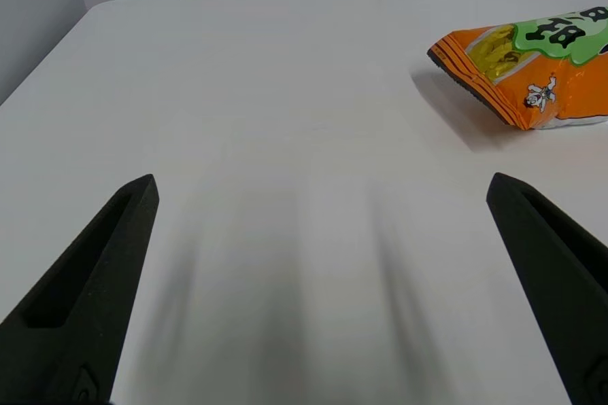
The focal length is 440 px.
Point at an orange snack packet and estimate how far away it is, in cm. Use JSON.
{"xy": [596, 64], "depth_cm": 27.0}
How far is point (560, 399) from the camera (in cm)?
16.9
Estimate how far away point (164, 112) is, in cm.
35.4
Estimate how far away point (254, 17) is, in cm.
49.9
